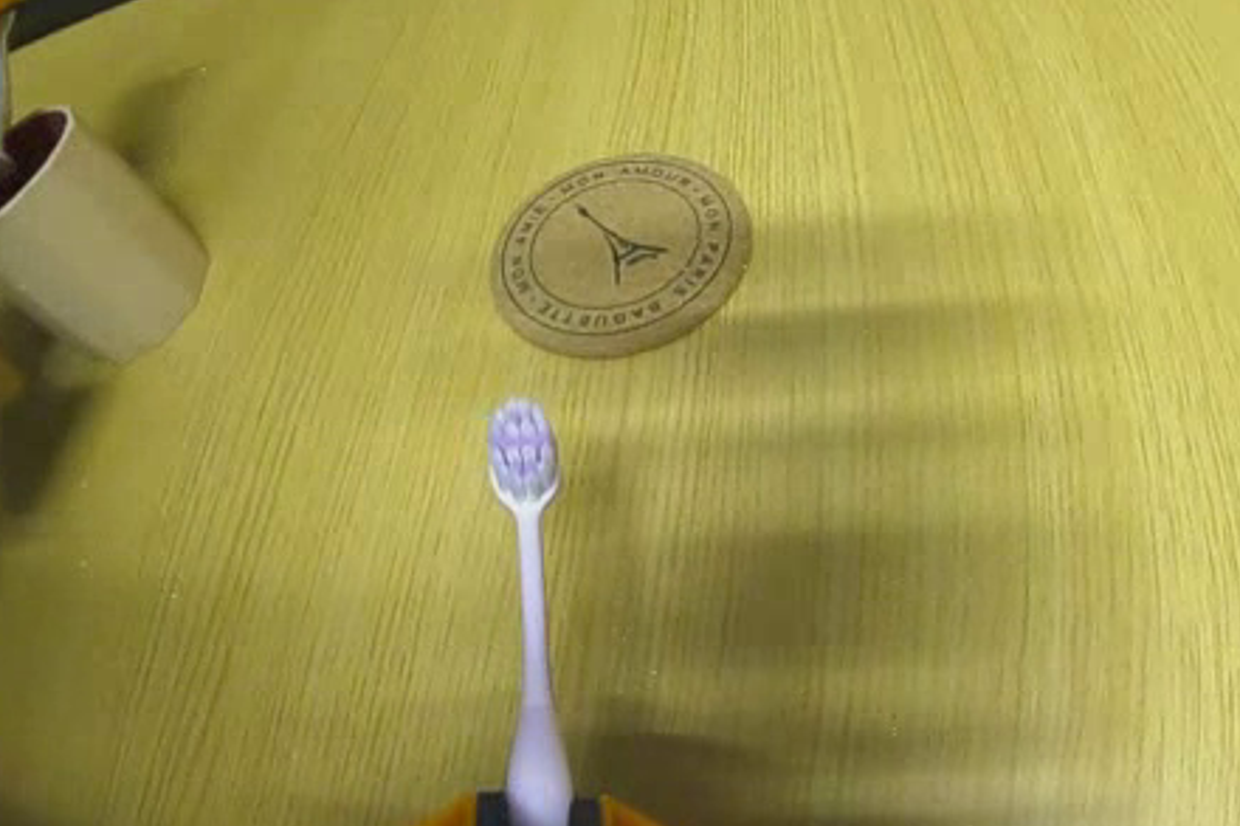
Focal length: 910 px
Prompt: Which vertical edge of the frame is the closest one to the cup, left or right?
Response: left

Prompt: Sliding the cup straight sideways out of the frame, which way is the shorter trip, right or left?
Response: left

